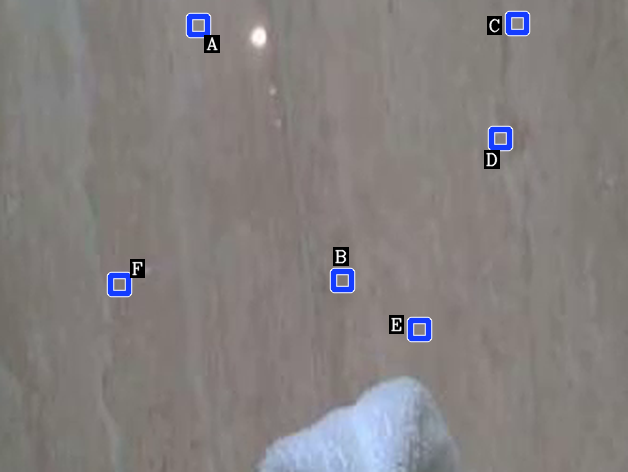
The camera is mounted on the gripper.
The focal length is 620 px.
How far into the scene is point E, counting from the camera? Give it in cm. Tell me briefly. The depth at point E is 30 cm.
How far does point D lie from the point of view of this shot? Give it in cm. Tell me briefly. Point D lies at roughly 30 cm from the camera.
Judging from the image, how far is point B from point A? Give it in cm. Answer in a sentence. In the real scene, point B and point A are separated by 12 cm, point to point.
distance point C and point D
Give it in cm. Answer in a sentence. The 3D distance between point C and point D comes to 4 cm.
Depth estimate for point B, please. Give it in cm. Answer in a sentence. The photo places point B at a depth of 30 cm.
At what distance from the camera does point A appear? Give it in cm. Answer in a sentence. Looking through the camera, point A is about 31 cm away.
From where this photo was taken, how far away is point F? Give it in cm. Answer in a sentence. From the look of it, point F is 31 cm from the camera.
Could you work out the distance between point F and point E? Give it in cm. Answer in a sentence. Point F and point E sit about 15 cm from each other.
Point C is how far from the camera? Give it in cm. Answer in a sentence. The distance from the camera to point C comes out to 30 cm.
